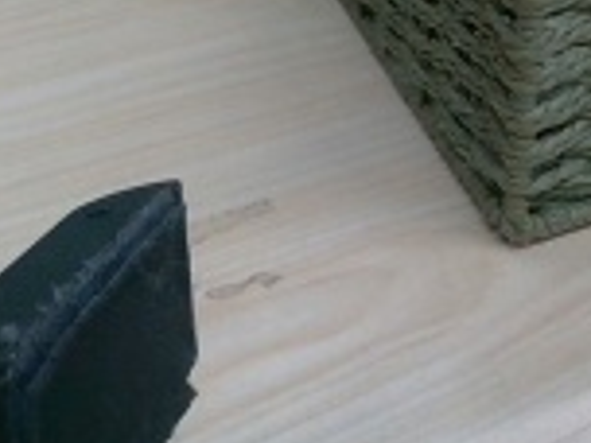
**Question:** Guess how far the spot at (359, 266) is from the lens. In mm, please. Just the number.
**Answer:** 229

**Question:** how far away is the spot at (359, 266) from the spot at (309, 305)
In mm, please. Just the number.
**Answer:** 18

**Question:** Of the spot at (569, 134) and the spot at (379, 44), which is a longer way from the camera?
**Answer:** spot at (379, 44)

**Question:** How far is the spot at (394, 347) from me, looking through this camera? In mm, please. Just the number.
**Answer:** 210

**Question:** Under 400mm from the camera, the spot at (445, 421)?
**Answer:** yep

